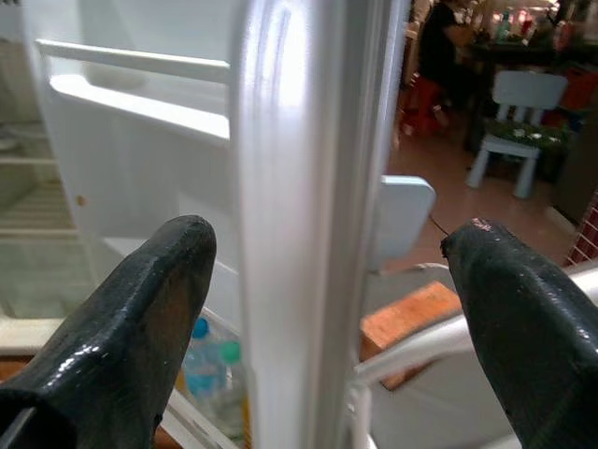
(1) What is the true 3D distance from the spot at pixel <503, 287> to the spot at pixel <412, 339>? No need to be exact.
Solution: 30 cm
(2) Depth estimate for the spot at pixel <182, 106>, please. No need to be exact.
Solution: 33 cm
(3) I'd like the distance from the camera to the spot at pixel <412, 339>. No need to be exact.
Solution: 35 cm
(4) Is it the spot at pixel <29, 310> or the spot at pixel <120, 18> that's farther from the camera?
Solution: the spot at pixel <29, 310>
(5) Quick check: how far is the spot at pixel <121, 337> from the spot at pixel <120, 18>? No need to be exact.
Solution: 48 cm
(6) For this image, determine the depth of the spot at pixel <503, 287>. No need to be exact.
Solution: 7 cm
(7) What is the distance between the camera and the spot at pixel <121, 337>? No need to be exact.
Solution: 6 cm
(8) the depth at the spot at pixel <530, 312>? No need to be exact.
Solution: 7 cm
